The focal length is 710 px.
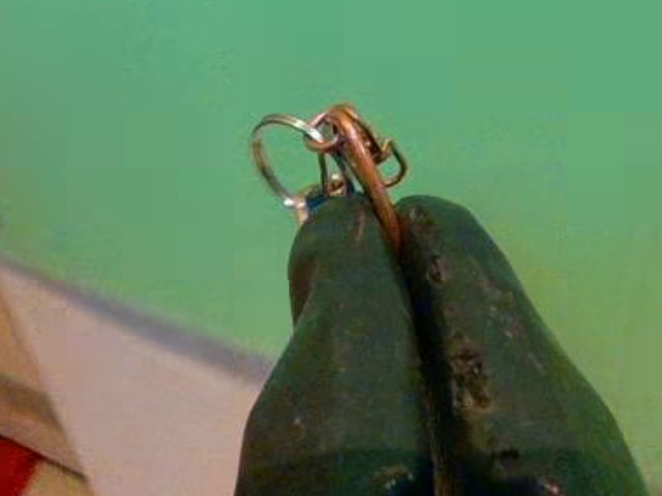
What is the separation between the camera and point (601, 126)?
0.138m

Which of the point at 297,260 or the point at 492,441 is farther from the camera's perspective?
the point at 297,260

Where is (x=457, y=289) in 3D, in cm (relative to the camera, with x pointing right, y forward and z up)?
(1.3, 7.2, -0.4)

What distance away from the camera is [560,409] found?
6.1 centimetres

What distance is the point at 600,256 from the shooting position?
0.508ft

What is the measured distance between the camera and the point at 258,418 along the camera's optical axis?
0.213ft

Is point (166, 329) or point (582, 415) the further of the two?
point (166, 329)

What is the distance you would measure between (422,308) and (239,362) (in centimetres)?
20.1

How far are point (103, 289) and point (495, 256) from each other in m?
0.231

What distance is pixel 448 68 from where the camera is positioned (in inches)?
5.76

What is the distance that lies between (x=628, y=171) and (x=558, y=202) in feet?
0.055

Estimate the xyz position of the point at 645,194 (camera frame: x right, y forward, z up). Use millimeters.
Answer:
(64, 142, 11)

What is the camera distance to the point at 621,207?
5.74 inches

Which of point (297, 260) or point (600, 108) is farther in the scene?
point (600, 108)

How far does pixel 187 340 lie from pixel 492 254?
0.691 ft

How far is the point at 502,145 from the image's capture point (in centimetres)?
15.0

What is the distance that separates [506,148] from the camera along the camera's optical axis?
0.151 m

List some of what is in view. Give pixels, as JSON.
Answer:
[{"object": "silver ring", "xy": [290, 119]}]
